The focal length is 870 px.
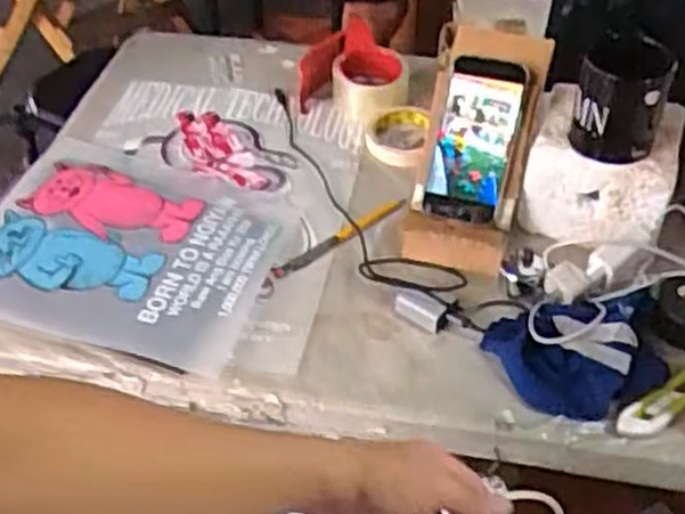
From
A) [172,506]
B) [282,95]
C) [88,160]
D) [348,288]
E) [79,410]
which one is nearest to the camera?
[79,410]

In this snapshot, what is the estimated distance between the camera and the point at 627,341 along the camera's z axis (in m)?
0.782

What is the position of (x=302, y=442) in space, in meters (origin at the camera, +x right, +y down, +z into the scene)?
(-0.025, 0.117, 0.550)

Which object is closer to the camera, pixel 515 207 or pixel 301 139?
pixel 515 207

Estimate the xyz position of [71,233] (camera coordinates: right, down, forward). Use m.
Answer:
(-0.285, -0.025, 0.912)

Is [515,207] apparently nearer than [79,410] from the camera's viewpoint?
No

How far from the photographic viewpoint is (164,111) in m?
1.130

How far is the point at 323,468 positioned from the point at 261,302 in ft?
1.125

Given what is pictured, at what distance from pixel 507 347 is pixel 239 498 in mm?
373

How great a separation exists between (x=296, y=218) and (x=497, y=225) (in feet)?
0.735

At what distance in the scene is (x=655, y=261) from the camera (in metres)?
0.876

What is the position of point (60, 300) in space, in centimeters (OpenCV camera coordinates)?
(-27.5, 4.2, 84.9)

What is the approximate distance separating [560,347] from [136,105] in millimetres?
656

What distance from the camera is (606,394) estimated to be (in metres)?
0.772

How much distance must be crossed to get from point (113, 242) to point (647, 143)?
0.551 m

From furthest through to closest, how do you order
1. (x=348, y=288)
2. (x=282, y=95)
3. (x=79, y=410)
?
(x=282, y=95) > (x=348, y=288) > (x=79, y=410)

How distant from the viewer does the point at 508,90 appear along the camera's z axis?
90.7 centimetres

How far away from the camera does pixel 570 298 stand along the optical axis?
33.37 inches

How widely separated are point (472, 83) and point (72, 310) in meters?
0.464

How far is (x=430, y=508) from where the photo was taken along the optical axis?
570 millimetres

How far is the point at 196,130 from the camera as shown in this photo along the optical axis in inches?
43.37

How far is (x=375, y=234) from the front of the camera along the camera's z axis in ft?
3.220
